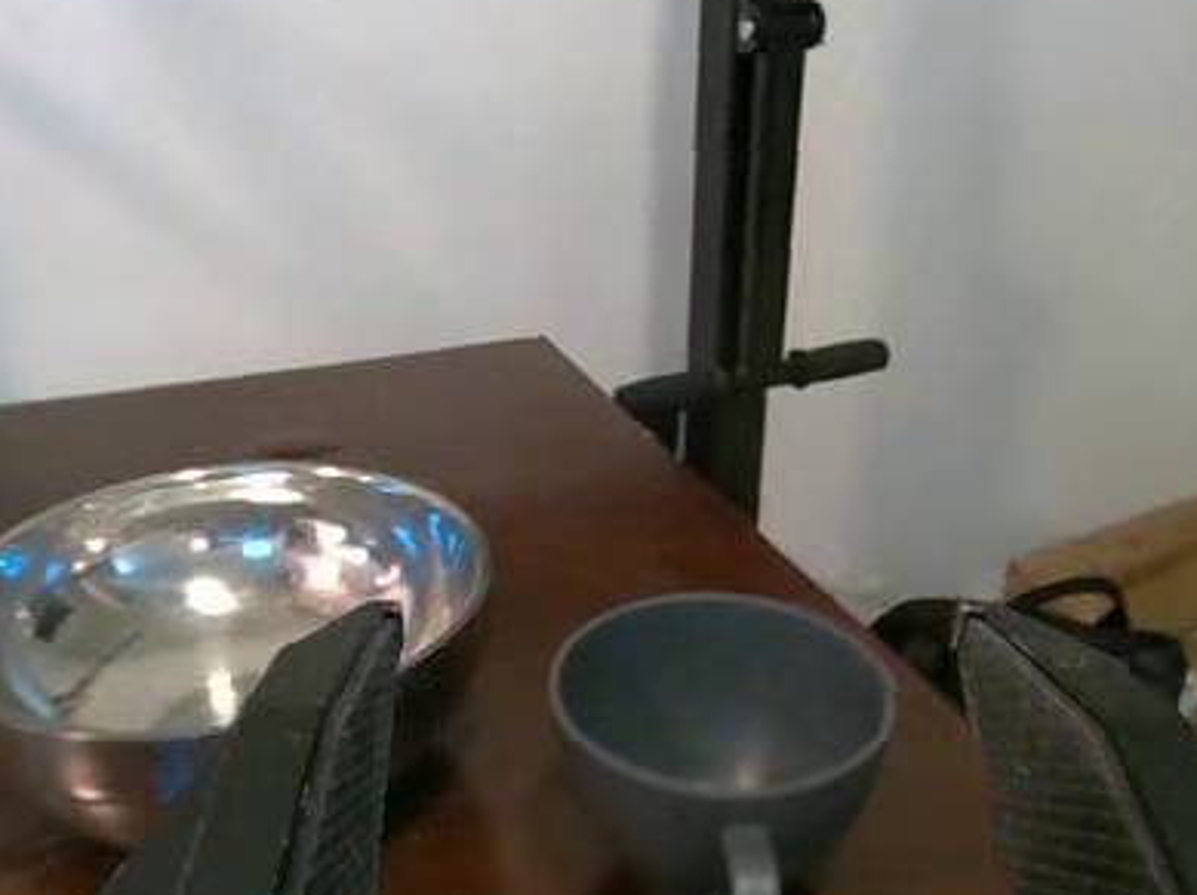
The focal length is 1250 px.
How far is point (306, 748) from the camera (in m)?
0.08
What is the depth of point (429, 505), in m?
0.43
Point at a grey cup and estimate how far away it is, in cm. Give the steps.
Location: (724, 742)
Endpoints: (562, 649), (847, 827)
Apparent span = √((847 - 562)² + (827 - 649)²) = 336 px
Physical span ≈ 8.9 cm
Distance = focal length · physical span / apparent span = 1250 · 8.9 / 336 = 33.1 cm
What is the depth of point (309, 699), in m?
0.09
